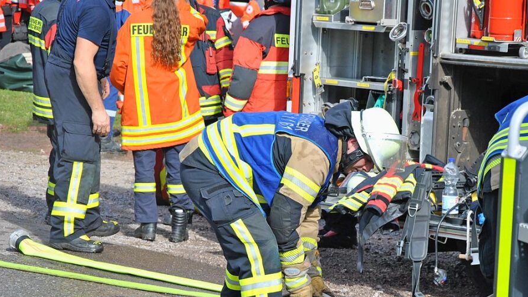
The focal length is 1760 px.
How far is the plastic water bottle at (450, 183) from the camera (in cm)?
1143.0
